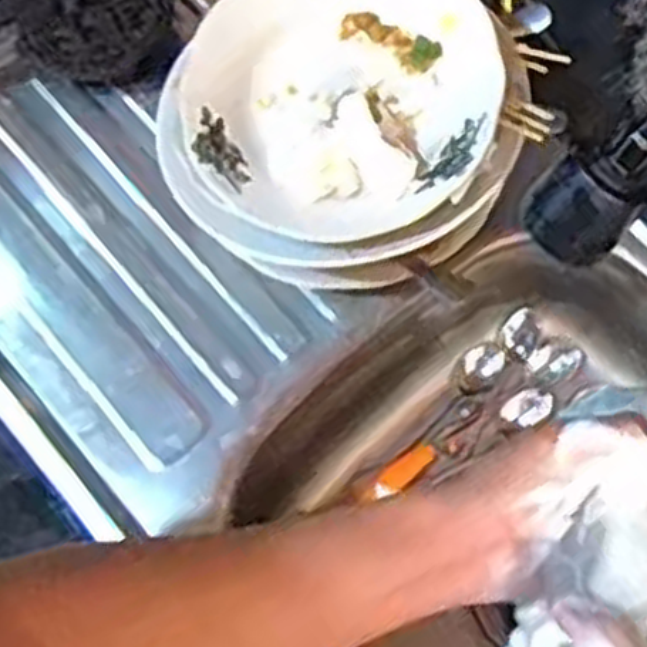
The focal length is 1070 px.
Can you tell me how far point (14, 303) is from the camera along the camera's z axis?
0.70m

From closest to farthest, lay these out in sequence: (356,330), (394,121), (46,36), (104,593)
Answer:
(104,593) → (394,121) → (356,330) → (46,36)

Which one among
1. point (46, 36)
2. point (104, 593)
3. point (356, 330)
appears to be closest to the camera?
point (104, 593)

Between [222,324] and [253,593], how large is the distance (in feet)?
0.85

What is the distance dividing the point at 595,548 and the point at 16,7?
0.56 m

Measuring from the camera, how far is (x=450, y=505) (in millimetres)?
474

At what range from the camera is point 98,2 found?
76.7 cm

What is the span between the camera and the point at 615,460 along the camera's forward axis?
0.47 m

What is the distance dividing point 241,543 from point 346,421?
0.29 metres

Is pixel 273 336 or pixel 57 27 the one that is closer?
pixel 273 336

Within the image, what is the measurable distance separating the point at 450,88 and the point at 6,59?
332 millimetres

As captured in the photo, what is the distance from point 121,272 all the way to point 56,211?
0.06 m

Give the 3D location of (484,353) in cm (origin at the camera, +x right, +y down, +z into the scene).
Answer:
(11.8, 2.2, 78.4)

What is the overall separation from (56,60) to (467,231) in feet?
1.05

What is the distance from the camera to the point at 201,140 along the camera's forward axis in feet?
2.02

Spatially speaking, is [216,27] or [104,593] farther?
[216,27]

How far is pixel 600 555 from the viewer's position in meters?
0.46

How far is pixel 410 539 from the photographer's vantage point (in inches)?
18.61

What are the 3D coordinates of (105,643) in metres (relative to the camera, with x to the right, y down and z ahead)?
(-0.084, 0.125, 0.447)

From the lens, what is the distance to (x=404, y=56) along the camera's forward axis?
0.63 m

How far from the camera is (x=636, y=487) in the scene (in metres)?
0.46

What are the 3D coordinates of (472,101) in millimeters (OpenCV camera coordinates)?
(85, -127, 599)

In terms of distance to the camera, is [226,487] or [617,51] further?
[617,51]
